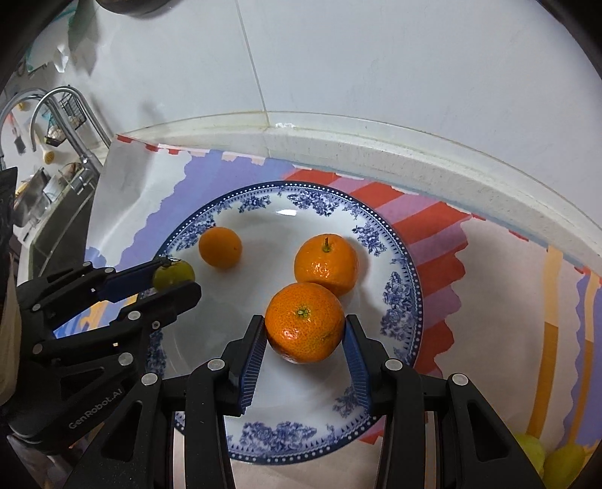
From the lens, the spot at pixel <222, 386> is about 0.071 meters away.
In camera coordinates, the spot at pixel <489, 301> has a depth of 0.132 meters.
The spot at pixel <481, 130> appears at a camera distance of 0.117 meters.
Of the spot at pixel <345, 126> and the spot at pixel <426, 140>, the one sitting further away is the spot at pixel <345, 126>.
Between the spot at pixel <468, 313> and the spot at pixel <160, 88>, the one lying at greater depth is the spot at pixel <160, 88>.
